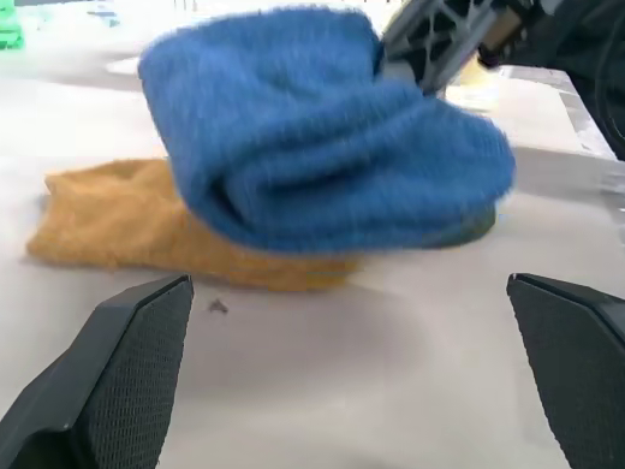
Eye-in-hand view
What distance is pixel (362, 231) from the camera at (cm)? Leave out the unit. 12.0
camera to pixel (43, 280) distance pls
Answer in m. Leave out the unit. 0.182
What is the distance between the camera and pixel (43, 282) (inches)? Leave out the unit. 7.1
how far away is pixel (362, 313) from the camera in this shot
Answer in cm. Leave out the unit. 16.8
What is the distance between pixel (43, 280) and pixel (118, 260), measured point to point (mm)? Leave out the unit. 29
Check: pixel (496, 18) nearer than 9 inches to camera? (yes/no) yes
